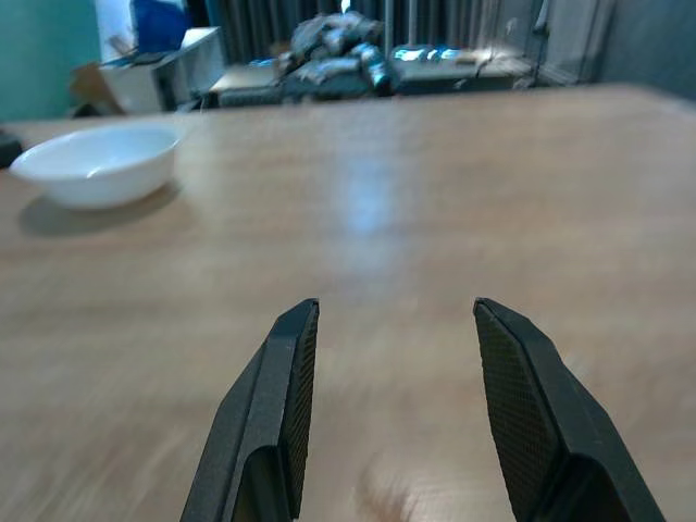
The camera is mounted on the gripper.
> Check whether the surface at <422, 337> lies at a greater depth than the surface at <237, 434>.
Yes
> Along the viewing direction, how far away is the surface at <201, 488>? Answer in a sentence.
I'd say 6.0 cm.
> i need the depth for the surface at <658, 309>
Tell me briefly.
Somewhere near 26.4 cm.
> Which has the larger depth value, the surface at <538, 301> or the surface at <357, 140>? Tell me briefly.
Looks like the surface at <357, 140>.
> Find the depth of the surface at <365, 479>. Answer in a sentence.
It's 18.6 cm away.
